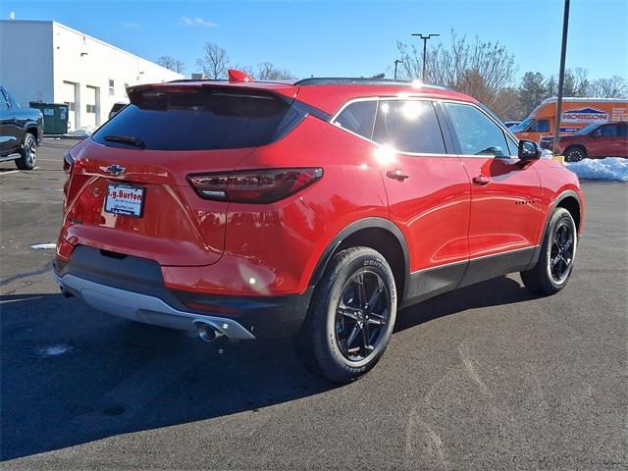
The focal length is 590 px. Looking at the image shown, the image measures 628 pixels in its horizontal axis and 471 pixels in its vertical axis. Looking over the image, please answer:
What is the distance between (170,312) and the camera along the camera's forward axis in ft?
10.4

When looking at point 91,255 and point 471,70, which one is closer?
point 91,255

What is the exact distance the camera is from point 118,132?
3643mm

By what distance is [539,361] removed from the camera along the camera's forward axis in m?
4.08

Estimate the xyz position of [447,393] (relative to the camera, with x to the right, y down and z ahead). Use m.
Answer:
(0.80, 0.95, 3.55)

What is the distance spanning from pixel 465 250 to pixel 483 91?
30.9 metres

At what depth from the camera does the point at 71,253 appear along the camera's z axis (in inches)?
143

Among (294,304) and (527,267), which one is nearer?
(294,304)

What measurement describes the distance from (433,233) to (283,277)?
1.38 m

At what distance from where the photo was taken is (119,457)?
9.24 ft

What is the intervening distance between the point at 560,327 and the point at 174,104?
3457mm

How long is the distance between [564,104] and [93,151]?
1176 inches

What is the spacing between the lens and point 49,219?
8695mm

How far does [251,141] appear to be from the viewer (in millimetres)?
3182

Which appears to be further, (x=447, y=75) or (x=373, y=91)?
(x=447, y=75)

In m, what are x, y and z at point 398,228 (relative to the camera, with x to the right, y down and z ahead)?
(0.54, -0.05, 3.79)

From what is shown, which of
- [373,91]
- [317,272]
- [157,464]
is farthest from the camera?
[373,91]

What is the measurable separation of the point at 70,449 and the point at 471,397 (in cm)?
221

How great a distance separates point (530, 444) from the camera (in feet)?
9.83

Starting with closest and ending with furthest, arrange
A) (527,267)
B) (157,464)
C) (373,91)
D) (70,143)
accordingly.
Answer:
(157,464) → (373,91) → (527,267) → (70,143)

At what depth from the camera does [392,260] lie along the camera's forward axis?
397cm

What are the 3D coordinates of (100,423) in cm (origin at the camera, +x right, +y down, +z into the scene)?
(-113, 99, 312)

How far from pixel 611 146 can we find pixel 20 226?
24.4 metres
